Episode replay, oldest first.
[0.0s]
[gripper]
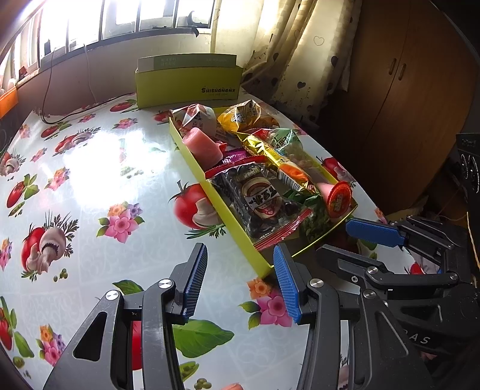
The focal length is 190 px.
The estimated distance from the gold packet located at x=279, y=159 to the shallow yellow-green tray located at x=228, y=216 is 7.7 centimetres.
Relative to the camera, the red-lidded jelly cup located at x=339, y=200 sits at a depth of 19.7 centimetres.
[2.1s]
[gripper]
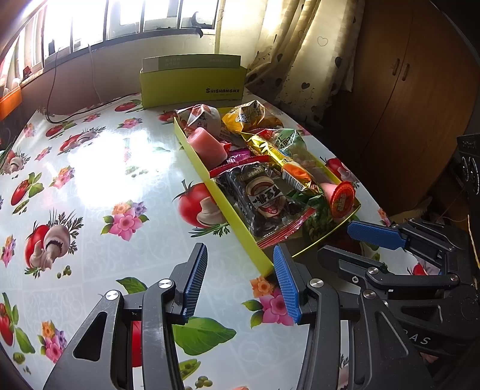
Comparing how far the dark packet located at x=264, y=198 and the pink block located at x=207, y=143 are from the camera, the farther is the pink block.
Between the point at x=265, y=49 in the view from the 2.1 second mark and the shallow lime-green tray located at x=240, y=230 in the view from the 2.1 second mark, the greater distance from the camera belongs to the point at x=265, y=49 in the view from the 2.1 second mark.
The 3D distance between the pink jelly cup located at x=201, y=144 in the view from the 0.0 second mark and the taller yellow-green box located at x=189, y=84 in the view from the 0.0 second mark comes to 29.2 centimetres.
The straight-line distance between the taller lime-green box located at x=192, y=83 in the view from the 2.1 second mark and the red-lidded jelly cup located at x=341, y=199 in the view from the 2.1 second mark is 41.3 centimetres.
